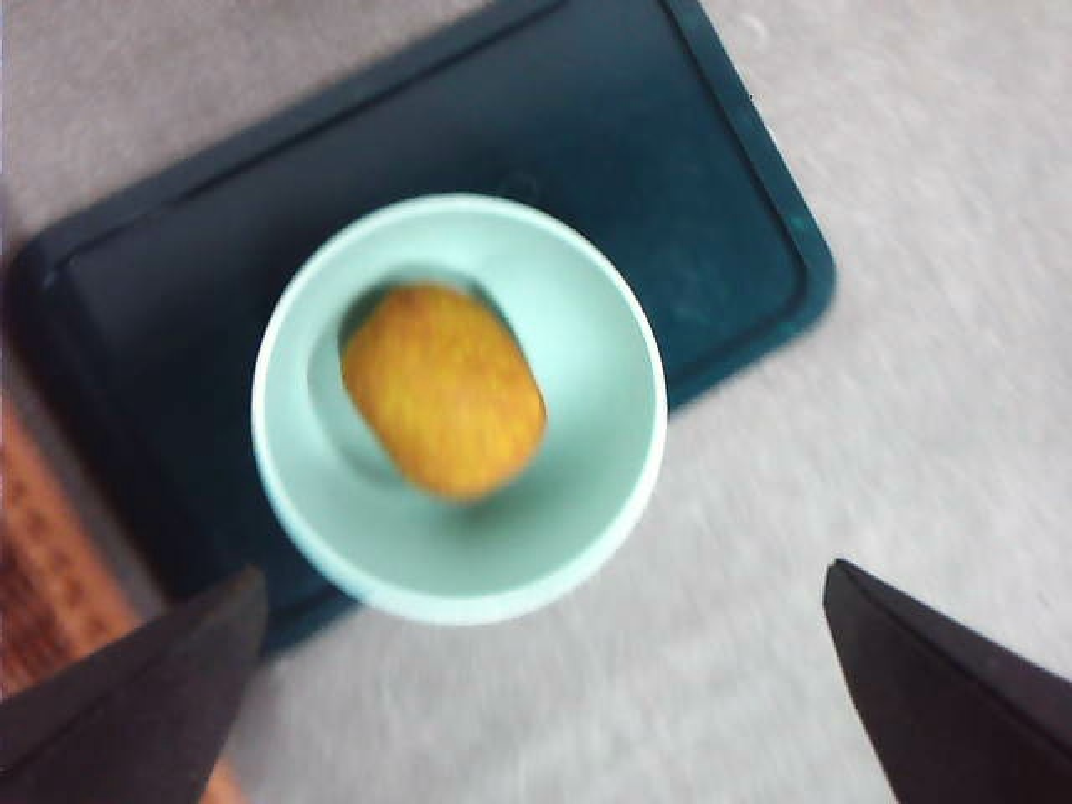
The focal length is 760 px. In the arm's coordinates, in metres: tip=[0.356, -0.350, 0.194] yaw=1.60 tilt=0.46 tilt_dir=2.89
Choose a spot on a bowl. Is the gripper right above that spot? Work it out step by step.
Bowl: at (620, 486)
Going straight down, the gripper lands at: (498, 525)
Error right in the picture ≈ 0.037 m
Error up in the picture ≈ 0.013 m
Picture right, in the arm's axes = (cos(yaw), sin(yaw)) = (cos(1.60), sin(1.60)) = (-0.029, 1.000)
Picture up, in the arm's axes = (-sin(yaw), cos(yaw)) = (-1.000, -0.029)
Move = error right × picture right + error up × picture up = 0.037 × (-0.029, 1.000) + 0.013 × (-1.000, -0.029) = (-0.014, 0.037) m
Goal = tip + move = (0.356, -0.350) + (-0.014, 0.037) = (0.342, -0.313) m
Length of the move = √((-0.014)² + 0.037²) = 0.040 m
Lined up (within 0.02 m)? 0.040 ≥ 0.02, so no
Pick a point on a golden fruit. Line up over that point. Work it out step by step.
Golden fruit: at (444, 391)
Going straight down, the gripper lands at: (498, 525)
Error right in the picture ≈ -0.018 m
Error up in the picture ≈ 0.044 m
Picture right, in the arm's axes = (cos(yaw), sin(yaw)) = (cos(1.60), sin(1.60)) = (-0.029, 1.000)
Picture up, in the arm's axes = (-sin(yaw), cos(yaw)) = (-1.000, -0.029)
Move = error right × picture right + error up × picture up = -0.018 × (-0.029, 1.000) + 0.044 × (-1.000, -0.029) = (-0.043, -0.019) m
Goal = tip + move = (0.356, -0.350) + (-0.043, -0.019) = (0.313, -0.369) m
Length of the move = √((-0.043)² + (-0.019)²) = 0.047 m
Lined up before moving (within 0.02 m)? 0.047 ≥ 0.02, so no
